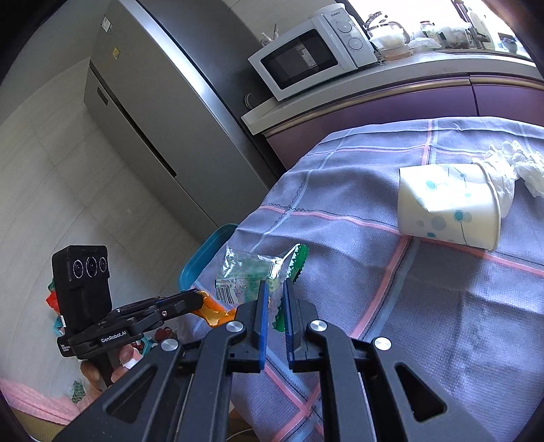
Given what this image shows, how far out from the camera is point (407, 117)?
0.408 metres

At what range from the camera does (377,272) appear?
146mm

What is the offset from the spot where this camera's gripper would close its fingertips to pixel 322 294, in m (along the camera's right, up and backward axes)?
(0.037, -0.010, -0.029)

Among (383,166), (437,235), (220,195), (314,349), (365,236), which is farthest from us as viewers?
(220,195)

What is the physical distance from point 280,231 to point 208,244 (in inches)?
11.81

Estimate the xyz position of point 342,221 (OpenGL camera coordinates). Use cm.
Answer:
(7.0, 1.5, -20.2)

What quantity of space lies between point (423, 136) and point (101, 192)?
154.0 cm

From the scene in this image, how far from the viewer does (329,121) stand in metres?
0.539

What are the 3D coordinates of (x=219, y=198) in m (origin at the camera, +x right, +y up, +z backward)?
(-0.255, 0.173, -0.949)

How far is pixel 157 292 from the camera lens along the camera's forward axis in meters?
1.262

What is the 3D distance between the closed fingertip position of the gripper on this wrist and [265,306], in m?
0.035

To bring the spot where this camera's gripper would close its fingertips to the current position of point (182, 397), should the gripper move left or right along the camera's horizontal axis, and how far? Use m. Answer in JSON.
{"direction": "left", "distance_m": 0.033}

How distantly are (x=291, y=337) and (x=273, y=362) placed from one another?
9.1 centimetres

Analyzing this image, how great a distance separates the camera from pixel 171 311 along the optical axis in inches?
6.41

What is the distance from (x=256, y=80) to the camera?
0.737m

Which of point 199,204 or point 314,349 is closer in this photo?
point 314,349

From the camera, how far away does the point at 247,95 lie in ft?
2.241

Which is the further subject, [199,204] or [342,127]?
[199,204]

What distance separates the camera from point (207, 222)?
119.4cm

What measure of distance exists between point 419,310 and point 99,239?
148.3 cm

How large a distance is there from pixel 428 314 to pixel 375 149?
0.796ft

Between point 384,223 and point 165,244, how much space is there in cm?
144.7

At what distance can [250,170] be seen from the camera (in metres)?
0.722

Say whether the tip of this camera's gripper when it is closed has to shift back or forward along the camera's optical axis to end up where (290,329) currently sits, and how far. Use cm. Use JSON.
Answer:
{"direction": "back", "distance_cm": 5.2}

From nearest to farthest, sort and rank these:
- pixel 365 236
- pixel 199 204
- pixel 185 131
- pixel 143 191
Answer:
pixel 365 236
pixel 185 131
pixel 199 204
pixel 143 191

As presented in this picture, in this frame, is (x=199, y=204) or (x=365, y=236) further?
(x=199, y=204)

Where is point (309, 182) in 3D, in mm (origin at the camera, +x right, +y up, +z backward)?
(51, 75, -286)
